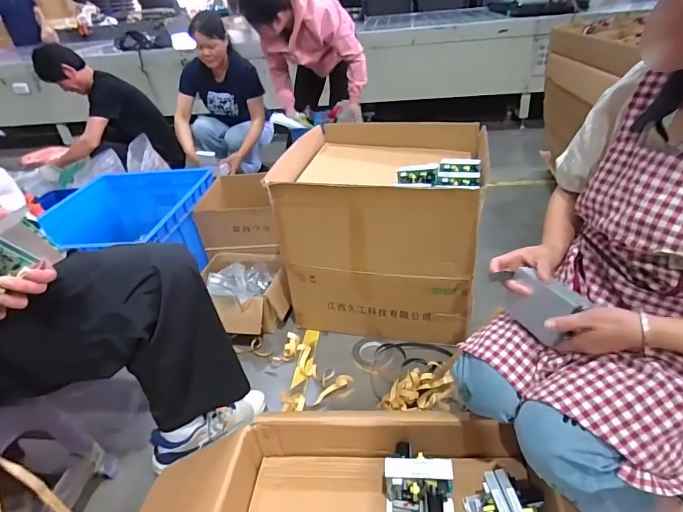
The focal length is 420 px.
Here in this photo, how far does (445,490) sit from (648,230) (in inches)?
19.89

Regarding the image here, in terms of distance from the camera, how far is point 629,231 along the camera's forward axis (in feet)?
1.956

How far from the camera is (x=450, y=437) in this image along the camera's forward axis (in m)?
0.746

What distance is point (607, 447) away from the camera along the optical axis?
0.537 m

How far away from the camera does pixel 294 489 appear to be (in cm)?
73.9

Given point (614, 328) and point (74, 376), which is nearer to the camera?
point (614, 328)

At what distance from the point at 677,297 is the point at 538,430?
0.284m

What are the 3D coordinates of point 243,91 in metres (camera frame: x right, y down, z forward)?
(-0.515, -0.868, 2.217)

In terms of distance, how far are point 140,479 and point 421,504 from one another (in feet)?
2.363

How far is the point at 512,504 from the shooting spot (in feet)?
2.063

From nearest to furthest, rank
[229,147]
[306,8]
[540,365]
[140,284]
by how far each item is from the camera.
[540,365] → [140,284] → [306,8] → [229,147]

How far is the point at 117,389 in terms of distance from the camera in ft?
4.045

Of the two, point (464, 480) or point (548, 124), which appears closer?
point (464, 480)

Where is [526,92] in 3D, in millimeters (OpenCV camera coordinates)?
(1146, -1011, 2531)

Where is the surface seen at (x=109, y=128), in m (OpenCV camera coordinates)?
(-1.186, -0.657, 2.178)

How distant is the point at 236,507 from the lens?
71.4cm

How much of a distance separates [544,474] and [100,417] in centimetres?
111.4

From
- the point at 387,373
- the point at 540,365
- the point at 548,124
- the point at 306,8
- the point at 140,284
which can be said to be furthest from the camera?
the point at 548,124

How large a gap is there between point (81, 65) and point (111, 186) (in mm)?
862

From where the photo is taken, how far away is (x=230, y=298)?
128.1cm

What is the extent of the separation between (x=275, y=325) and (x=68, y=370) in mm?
634

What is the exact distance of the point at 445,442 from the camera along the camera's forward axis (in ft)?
2.461
